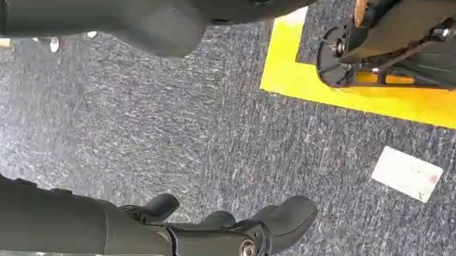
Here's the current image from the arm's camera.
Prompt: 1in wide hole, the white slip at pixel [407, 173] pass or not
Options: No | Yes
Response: No

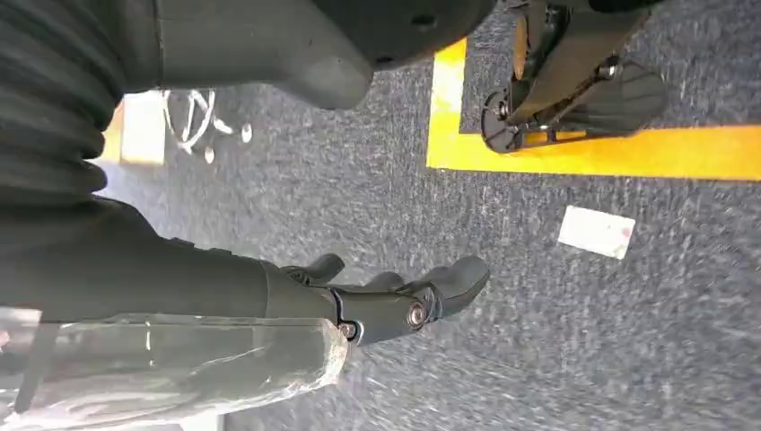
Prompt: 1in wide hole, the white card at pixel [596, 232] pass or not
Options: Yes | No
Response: No

